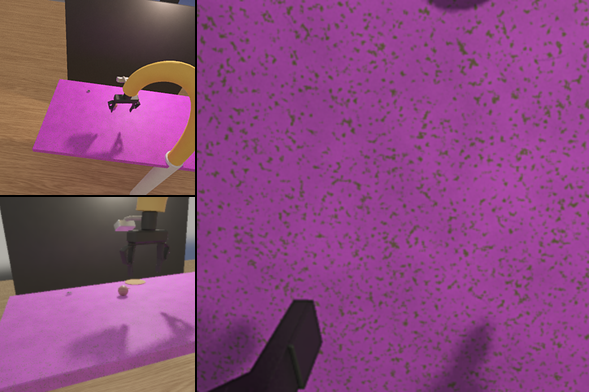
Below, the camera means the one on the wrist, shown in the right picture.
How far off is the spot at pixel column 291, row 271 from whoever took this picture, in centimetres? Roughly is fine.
29 cm

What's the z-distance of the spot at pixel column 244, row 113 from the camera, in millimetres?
257 mm

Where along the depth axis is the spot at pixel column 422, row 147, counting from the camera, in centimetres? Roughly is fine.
25 cm

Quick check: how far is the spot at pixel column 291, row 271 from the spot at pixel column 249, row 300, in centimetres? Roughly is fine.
3 cm

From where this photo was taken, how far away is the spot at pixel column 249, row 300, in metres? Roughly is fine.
0.30 m

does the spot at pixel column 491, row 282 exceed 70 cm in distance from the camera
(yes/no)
No

